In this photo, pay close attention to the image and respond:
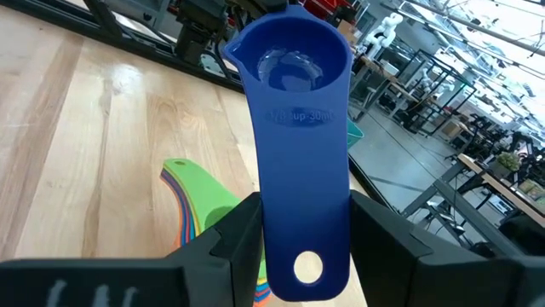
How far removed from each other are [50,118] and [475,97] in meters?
6.094

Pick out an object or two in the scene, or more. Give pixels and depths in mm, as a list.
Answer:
- bowl (293, 59): 117 mm

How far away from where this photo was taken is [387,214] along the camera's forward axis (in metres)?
0.082

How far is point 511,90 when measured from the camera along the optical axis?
463.5cm

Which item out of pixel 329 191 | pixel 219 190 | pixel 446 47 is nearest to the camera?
pixel 329 191

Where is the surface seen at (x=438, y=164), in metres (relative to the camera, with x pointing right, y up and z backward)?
(2.842, -0.165, -4.732)

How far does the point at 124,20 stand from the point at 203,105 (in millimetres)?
265

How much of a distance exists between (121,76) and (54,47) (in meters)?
0.089

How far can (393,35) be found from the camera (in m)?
3.232

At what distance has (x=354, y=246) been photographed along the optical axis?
9.0 cm

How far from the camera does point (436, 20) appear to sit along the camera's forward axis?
5067 mm

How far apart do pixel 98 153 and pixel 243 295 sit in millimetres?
276

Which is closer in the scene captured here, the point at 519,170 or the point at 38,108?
the point at 38,108

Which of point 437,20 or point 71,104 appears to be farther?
point 437,20

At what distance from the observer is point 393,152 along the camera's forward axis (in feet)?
14.270

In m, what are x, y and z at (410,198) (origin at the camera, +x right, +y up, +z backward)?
(1.610, -0.513, -3.221)

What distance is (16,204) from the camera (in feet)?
0.679

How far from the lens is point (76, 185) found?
0.244 meters
